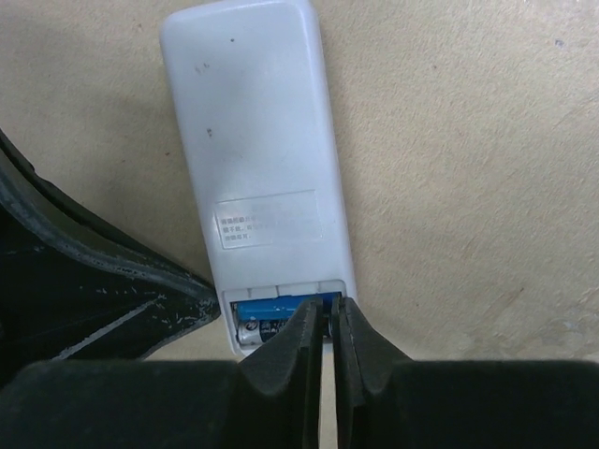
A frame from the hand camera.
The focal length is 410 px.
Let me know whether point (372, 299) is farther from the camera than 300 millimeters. nope
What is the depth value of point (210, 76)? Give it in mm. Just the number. 140
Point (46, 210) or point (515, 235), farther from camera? point (515, 235)
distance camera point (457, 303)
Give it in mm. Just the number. 159
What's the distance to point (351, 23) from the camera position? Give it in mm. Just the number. 144
